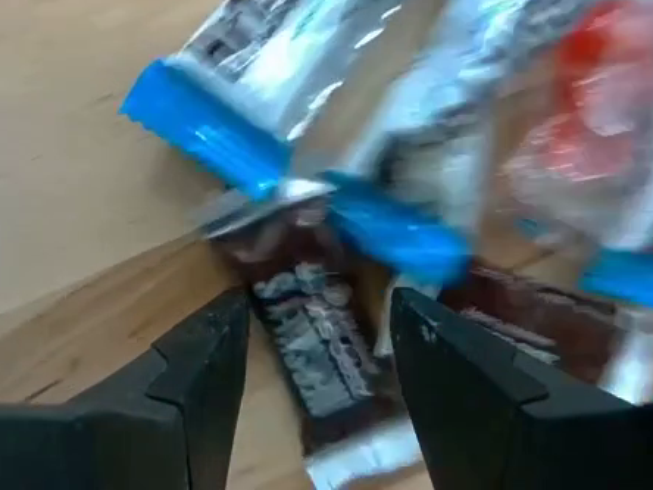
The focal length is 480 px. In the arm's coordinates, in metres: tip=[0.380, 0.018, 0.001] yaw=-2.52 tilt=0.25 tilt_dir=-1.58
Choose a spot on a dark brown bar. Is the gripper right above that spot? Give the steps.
Dark brown bar: pixel (315, 350)
Going straight down, the gripper lands at: (325, 312)
Offset right in the image ~ -0.003 m
Offset up in the image ~ -0.006 m
Image right, in the arm's axes = (cos(yaw), sin(yaw)) = (cos(-2.52), sin(-2.52)) = (-0.813, -0.582)
Image up, in the arm's axes = (-sin(yaw), cos(yaw)) = (0.582, -0.813)
Move = offset right * image right + offset up * image up = -0.003 * (-0.813, -0.582) + (-0.006) * (0.582, -0.813) = (-0.001, 0.007) m
Goal = tip + move = (0.380, 0.018) + (-0.001, 0.007) = (0.379, 0.025) m
Length of the move = sqrt((-0.001)**2 + 0.007**2) = 0.007 m
Lined up (within 0.02 m)? 0.007 < 0.02, so yes
